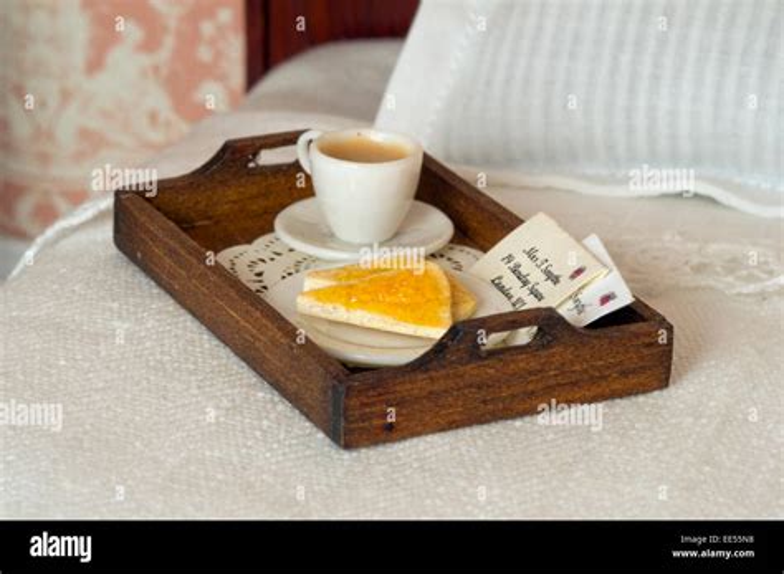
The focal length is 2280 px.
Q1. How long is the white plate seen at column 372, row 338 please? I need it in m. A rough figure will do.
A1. 0.02 meters

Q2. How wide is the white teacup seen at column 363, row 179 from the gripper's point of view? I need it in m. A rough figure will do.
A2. 0.01 meters

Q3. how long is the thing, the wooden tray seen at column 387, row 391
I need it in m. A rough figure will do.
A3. 0.05 meters

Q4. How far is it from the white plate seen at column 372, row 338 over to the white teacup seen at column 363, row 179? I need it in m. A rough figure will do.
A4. 0.02 meters

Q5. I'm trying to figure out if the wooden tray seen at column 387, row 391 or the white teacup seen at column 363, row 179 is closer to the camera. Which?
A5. The wooden tray

